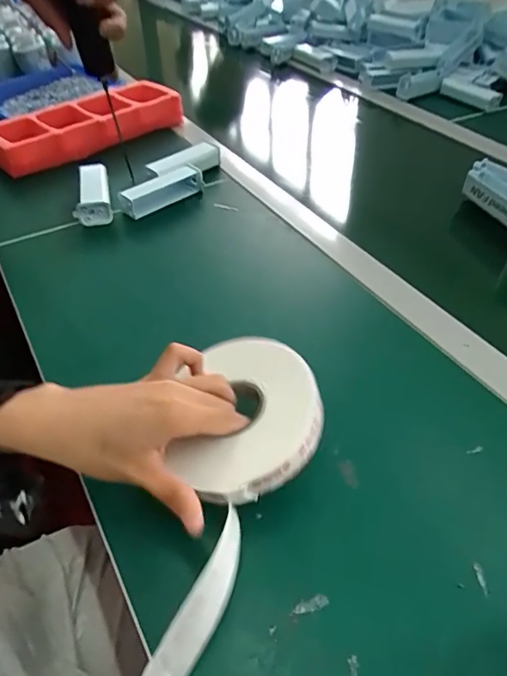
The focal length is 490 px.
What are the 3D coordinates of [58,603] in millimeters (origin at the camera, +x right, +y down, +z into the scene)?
(-169, 230, 424)

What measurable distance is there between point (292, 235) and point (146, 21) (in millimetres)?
1276

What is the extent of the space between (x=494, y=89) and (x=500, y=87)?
0.104ft

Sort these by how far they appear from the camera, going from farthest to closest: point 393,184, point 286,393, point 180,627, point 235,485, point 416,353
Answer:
point 393,184 > point 416,353 > point 286,393 > point 235,485 > point 180,627

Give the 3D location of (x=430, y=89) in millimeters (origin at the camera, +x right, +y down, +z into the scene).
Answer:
(307, -431, 847)

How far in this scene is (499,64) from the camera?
32.98 inches

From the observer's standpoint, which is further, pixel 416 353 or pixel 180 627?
pixel 416 353

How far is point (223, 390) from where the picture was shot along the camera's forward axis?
0.32m

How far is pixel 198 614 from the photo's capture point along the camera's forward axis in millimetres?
254

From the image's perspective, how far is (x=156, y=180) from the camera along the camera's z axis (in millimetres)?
597

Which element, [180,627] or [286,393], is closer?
[180,627]

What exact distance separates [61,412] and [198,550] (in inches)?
4.62

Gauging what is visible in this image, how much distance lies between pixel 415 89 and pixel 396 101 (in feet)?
0.13

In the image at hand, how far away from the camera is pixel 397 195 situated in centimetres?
111.8

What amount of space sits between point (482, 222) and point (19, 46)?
867 mm

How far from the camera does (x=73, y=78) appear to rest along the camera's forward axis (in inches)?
34.09

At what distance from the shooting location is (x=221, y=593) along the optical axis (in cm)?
25.8

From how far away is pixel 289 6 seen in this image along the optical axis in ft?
3.70

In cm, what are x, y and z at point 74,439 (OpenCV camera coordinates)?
(-10.4, 5.9, 28.3)

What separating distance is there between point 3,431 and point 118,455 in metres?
0.07

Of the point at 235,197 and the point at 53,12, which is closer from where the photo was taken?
the point at 53,12

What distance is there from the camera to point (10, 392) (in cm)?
29.9

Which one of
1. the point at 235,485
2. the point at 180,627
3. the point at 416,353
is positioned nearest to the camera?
the point at 180,627
